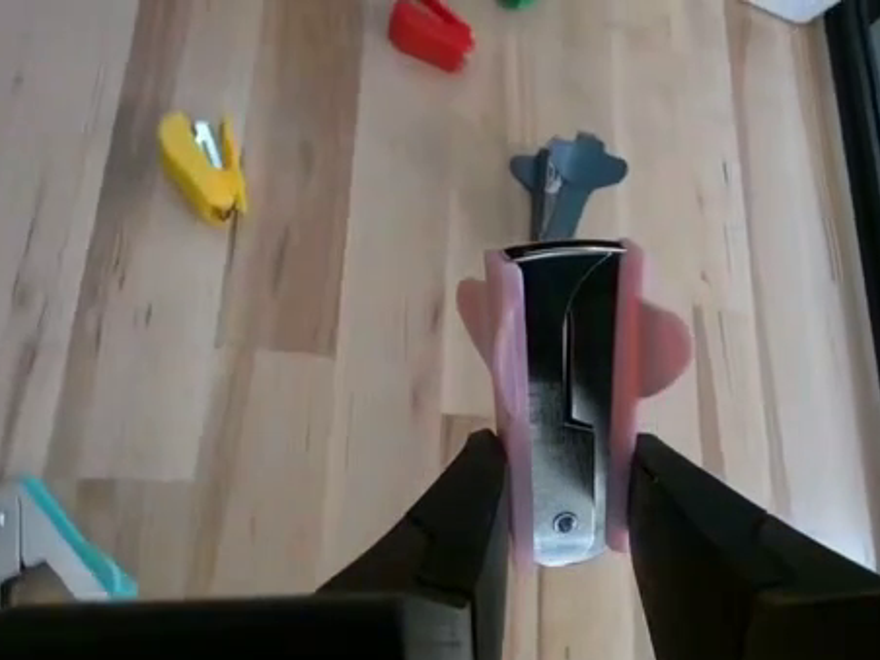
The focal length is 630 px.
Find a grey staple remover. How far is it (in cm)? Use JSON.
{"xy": [567, 178], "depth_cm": 26.8}
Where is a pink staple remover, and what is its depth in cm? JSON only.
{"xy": [561, 370], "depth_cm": 9.6}
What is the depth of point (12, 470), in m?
0.20
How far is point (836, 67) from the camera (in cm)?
43.4
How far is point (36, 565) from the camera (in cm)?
18.9
